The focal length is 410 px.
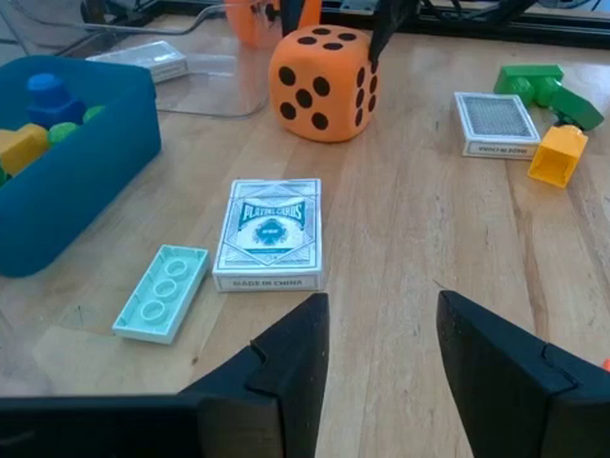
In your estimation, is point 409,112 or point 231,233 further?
point 409,112

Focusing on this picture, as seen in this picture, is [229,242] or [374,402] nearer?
[374,402]

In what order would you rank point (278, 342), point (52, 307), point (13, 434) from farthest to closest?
point (52, 307) → point (278, 342) → point (13, 434)

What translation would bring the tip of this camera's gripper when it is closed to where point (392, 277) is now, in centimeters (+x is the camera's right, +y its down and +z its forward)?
(3.7, 1.2, 15.6)

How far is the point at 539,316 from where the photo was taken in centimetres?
23.6

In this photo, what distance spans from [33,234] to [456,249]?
0.272 meters

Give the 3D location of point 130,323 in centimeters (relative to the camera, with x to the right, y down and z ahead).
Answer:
(-9.6, 5.2, 23.5)

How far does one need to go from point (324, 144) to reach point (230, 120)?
4.05 inches

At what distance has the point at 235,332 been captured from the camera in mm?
241

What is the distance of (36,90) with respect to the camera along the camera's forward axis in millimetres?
350

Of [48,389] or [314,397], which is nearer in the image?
[314,397]

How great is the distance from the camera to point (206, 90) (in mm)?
462

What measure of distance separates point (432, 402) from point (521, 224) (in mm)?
160

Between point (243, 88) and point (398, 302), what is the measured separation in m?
0.320

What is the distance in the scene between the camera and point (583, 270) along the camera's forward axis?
25.9 centimetres

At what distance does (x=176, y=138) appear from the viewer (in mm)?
397

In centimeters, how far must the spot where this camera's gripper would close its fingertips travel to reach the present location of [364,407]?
12.0

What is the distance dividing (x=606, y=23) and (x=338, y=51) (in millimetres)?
475

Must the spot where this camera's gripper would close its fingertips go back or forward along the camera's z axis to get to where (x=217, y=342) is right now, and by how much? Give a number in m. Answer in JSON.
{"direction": "forward", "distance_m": 0.129}

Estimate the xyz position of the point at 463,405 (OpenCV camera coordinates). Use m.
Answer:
(0.034, 0.038, 0.085)

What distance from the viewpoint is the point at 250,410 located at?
0.048 metres

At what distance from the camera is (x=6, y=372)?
232 millimetres

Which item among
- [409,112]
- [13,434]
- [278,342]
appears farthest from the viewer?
[409,112]

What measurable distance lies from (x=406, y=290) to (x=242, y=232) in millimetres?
112

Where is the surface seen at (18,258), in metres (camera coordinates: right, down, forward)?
(-0.174, 0.018, 0.265)

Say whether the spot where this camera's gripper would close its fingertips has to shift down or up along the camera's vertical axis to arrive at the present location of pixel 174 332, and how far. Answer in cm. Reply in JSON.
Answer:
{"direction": "down", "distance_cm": 3.8}

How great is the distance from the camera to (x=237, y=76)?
48.7cm
